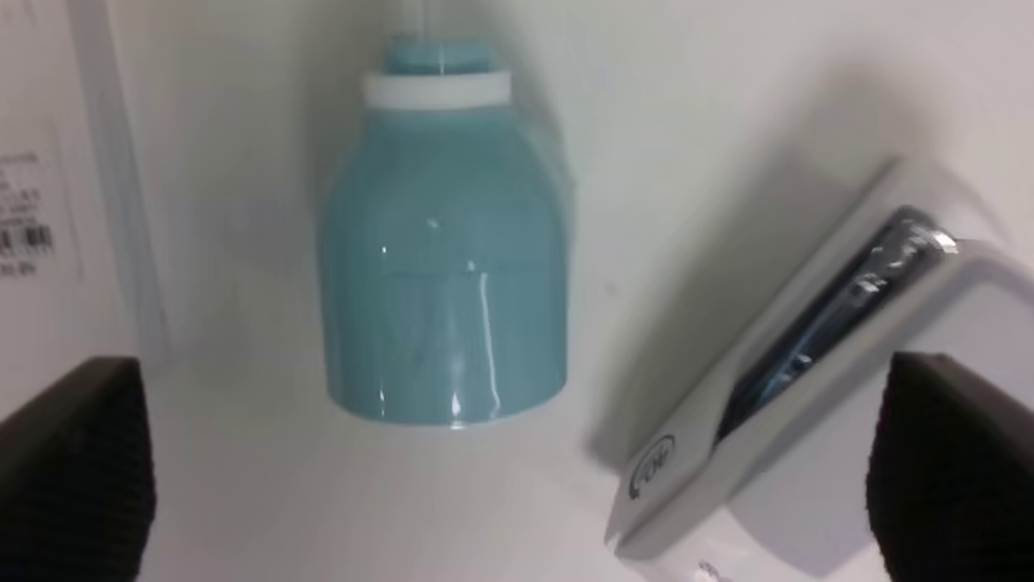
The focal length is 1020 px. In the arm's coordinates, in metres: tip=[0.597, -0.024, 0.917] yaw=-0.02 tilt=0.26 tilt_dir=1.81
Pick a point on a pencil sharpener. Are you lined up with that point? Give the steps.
Pencil sharpener: pixel (439, 277)
Spot straight below the gripper: (539, 247)
Error right in the image ≈ -0.021 m
Error up in the image ≈ -0.003 m
Image right, in the arm's axes = (cos(yaw), sin(yaw)) = (cos(-0.02), sin(-0.02)) = (1.000, -0.020)
Image up, in the arm's axes = (-sin(yaw), cos(yaw)) = (0.020, 1.000)
Move = error right · image right + error up · image up = -0.021 · (1.000, -0.020) + (-0.003) · (0.020, 1.000) = (-0.021, -0.003) m
Target = tip + move = (0.597, -0.024) + (-0.021, -0.003) = (0.576, -0.027) m
Length of the move = √((-0.021)² + (-0.003)²) = 0.021 m
Lined up (within 0.02 m)? 0.021 ≥ 0.02, so no
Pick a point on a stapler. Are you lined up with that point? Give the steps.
Stapler: pixel (830, 412)
Spot straight below the gripper: (539, 247)
Error right in the image ≈ 0.068 m
Error up in the image ≈ -0.041 m
Image right, in the arm's axes = (cos(yaw), sin(yaw)) = (cos(-0.02), sin(-0.02)) = (1.000, -0.020)
Image up, in the arm's axes = (-sin(yaw), cos(yaw)) = (0.020, 1.000)
Move = error right · image right + error up · image up = 0.068 · (1.000, -0.020) + (-0.041) · (0.020, 1.000) = (0.067, -0.042) m
Target = tip + move = (0.597, -0.024) + (0.067, -0.042) = (0.664, -0.066) m
Length of the move = √(0.067² + (-0.042)²) = 0.079 m
Lined up (within 0.02 m)? 0.079 ≥ 0.02, so no
